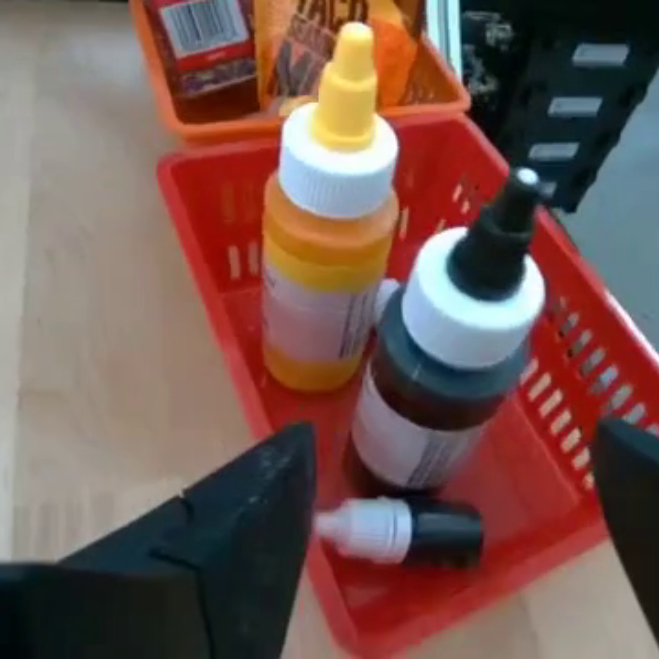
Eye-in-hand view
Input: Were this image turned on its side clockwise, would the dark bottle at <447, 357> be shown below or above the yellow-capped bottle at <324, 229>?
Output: Below
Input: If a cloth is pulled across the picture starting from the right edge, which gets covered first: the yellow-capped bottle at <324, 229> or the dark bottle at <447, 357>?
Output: The dark bottle
